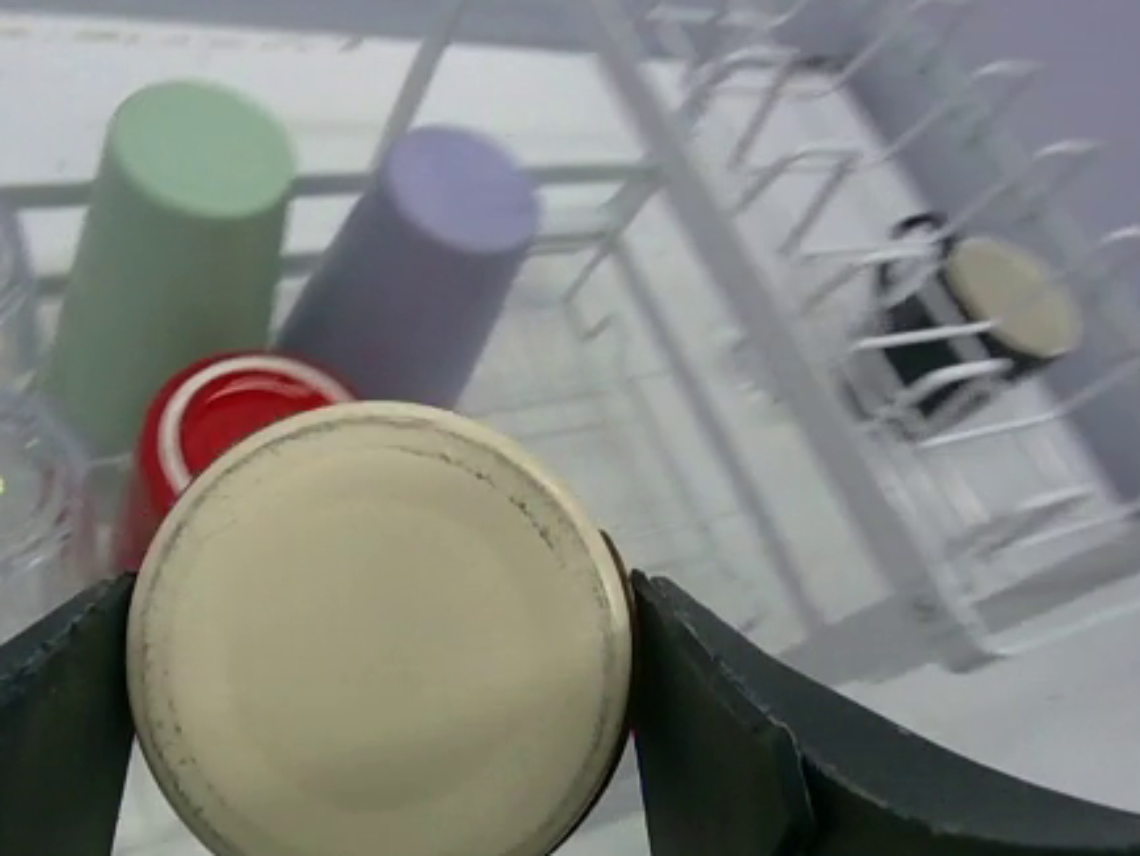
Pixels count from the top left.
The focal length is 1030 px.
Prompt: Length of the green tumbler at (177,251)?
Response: 0.14 m.

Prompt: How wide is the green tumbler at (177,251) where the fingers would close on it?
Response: 0.07 m.

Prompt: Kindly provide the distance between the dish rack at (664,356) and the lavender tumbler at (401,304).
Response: 0.24 m.

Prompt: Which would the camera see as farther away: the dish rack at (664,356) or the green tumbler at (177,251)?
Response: The dish rack.

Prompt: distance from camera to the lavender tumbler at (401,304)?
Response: 0.37 m.

